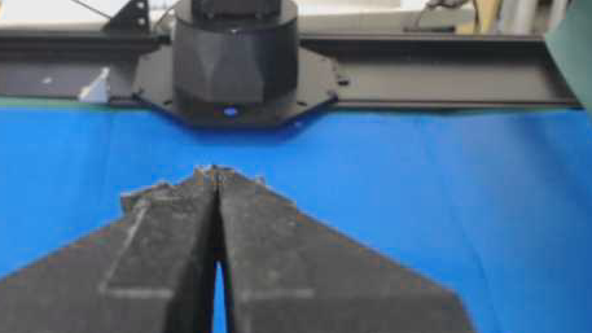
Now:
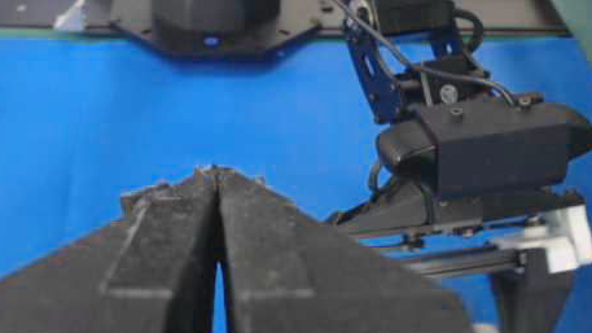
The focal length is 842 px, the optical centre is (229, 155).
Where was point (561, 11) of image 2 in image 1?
[572, 84]
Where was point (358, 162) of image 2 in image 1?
[375, 224]
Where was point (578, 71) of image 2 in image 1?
[590, 143]
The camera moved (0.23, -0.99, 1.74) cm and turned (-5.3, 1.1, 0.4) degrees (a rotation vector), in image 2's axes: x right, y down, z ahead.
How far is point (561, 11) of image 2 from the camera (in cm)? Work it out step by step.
Match in image 1: (572, 84)
Lens distortion: small
Corrected for the turn = (572, 84) rotated by (5.3, -1.1, -0.4) degrees = (557, 3)
Disparity in y = 3 - 11 = -8 px, too small to triangulate
Estimated depth ~ 83.0 cm
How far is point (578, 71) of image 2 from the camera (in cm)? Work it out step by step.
Match in image 1: (590, 143)
Lens distortion: small
Corrected for the turn = (590, 143) rotated by (5.3, -1.1, -0.4) degrees = (573, 63)
Disparity in y = 63 - 71 = -8 px, too small to triangulate
Estimated depth ~ 76.9 cm
